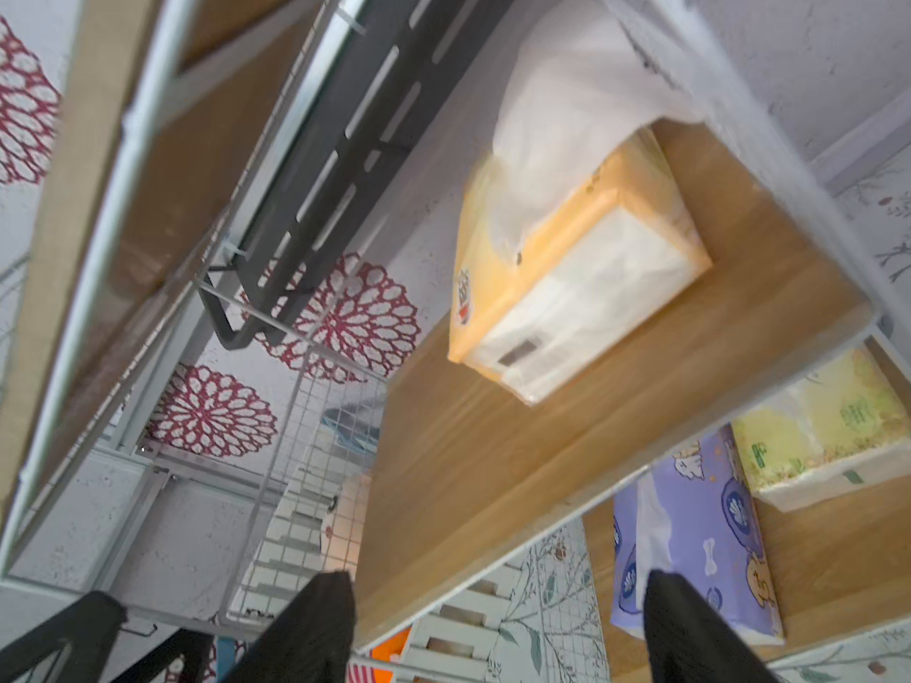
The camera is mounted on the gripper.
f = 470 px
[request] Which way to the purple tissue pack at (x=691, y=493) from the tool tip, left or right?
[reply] Confirmed: right.
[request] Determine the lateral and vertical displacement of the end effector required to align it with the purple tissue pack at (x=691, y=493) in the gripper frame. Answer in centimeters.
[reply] Shift 14.0cm to the right and 16.1cm down.
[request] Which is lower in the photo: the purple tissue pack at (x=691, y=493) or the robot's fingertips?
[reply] In the photo, the robot's fingertips appear lower than the purple tissue pack at (x=691, y=493).
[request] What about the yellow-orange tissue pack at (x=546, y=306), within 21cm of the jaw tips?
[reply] yes
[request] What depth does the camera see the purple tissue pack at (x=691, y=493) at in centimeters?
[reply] It's 34.2cm away.
